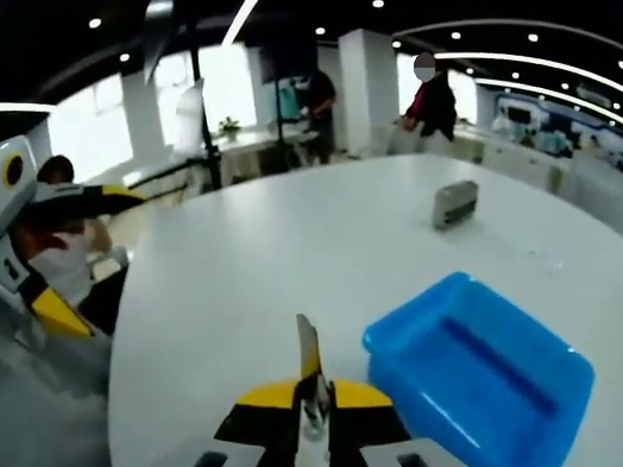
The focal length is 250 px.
In this image, the depth of the point at [473, 348] is roughly 17.9 cm.
The depth at the point at [150, 385] is 16.8 cm.
Relative to the camera, the point at [483, 235] sits at a depth of 36.3 cm.
The depth of the point at [284, 335] is 22.6 cm.
The photo places the point at [497, 88] at a depth of 376.5 cm.
